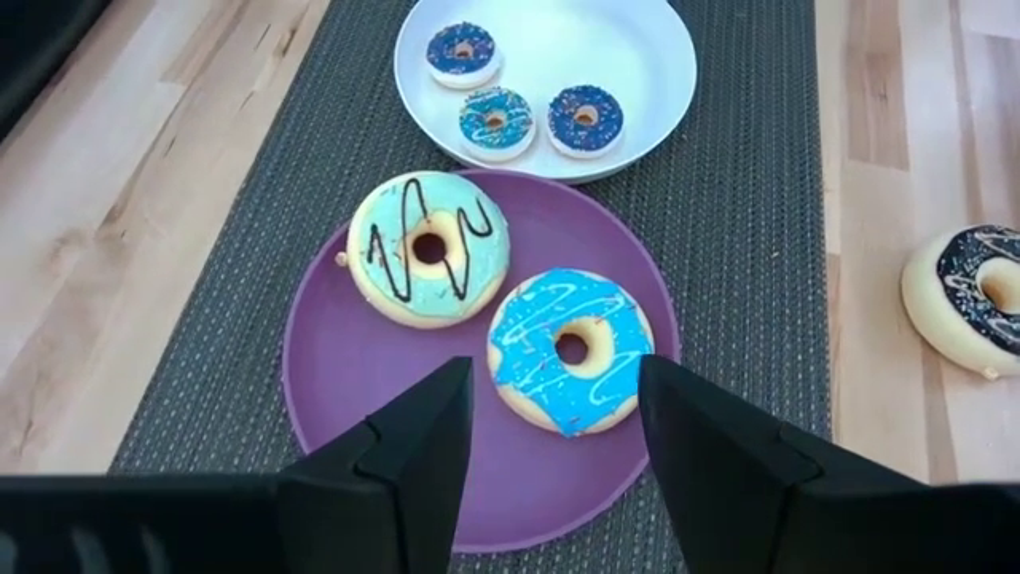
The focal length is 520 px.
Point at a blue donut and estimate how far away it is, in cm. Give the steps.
Position in the image: (568, 295)
Opposite edges: (532, 399), (616, 285)
Span in the image = sqrt((616 - 532)^2 + (399 - 285)^2) = 142 px
True span: about 7.1 cm
Depth = focal length * true span / span in the image = 520 * 7.1 / 142 = 26.0 cm
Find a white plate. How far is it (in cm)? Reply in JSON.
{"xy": [614, 45], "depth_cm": 36.7}
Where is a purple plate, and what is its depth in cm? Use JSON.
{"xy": [547, 479], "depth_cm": 24.7}
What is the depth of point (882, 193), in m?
0.324
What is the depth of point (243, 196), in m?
0.317
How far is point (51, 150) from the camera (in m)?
0.330
